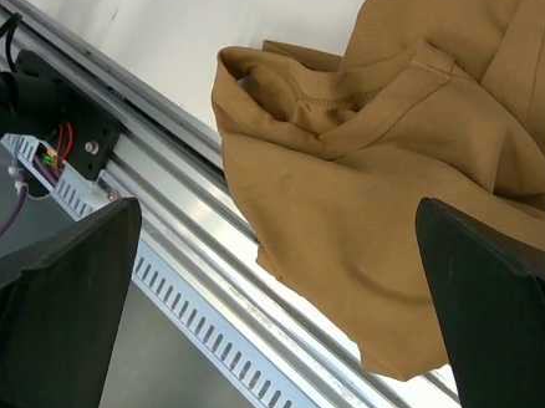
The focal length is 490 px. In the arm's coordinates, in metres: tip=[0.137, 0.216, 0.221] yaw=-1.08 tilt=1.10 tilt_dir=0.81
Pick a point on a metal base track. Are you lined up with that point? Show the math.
Metal base track: pixel (190, 217)
Where the gripper would land, going straight down: (442, 212)
Error right in the image ≈ -0.219 m
Error up in the image ≈ -0.002 m
Image right, in the arm's axes = (cos(yaw), sin(yaw)) = (cos(-1.08), sin(-1.08)) = (0.471, -0.882)
Image up, in the arm's axes = (-sin(yaw), cos(yaw)) = (0.882, 0.471)
Move = error right × image right + error up × image up = -0.219 × (0.471, -0.882) + (-0.002) × (0.882, 0.471) = (-0.105, 0.192) m
Target = tip + move = (0.137, 0.216) + (-0.105, 0.192) = (0.032, 0.408) m
Distance to move = √((-0.105)² + 0.192²) = 0.219 m
Lined up (within 0.02 m)? 0.219 ≥ 0.02, so no
